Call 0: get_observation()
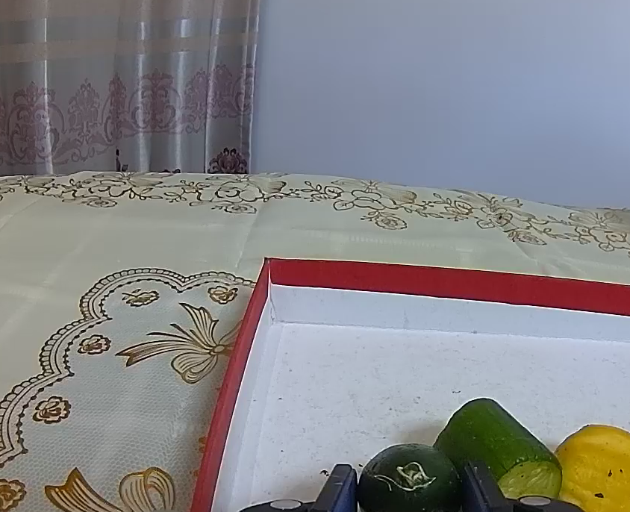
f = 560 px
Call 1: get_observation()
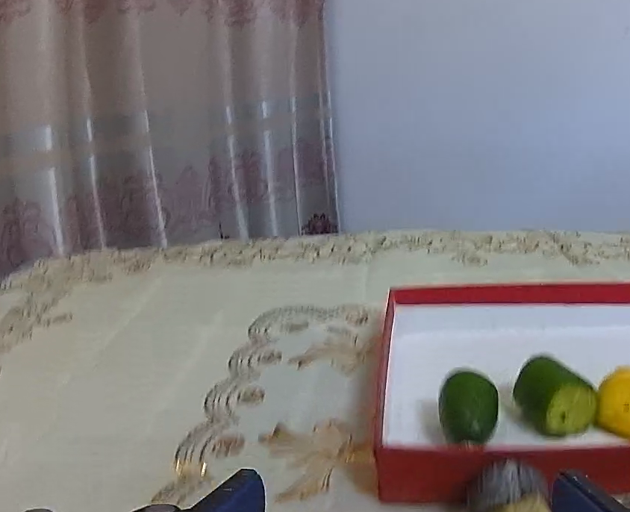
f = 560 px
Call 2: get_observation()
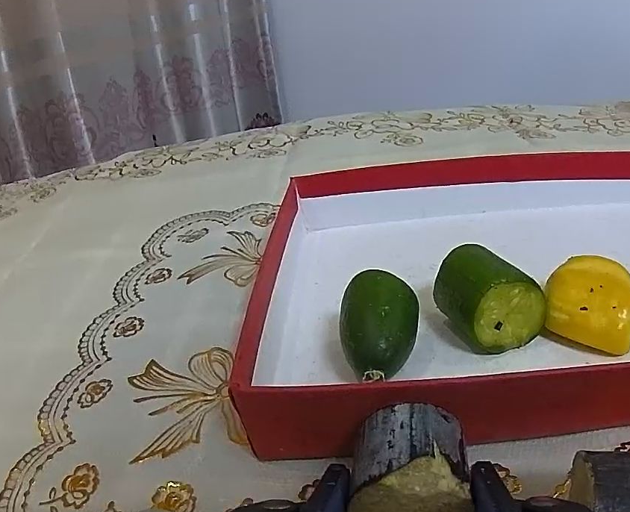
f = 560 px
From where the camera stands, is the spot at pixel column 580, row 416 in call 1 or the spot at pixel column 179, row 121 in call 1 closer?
the spot at pixel column 580, row 416 in call 1
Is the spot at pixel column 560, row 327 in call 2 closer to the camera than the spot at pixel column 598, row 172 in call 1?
yep
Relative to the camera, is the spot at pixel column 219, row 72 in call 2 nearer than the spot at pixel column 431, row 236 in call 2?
nope
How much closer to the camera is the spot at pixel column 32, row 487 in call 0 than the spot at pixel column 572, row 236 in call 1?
0.447 meters
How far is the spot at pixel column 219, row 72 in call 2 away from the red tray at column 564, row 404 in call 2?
1.197 meters
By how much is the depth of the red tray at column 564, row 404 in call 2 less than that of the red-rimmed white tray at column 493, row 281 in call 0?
0.121 meters
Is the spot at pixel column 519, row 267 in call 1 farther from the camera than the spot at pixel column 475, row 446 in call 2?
yep
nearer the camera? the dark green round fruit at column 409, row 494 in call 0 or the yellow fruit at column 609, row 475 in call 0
the dark green round fruit
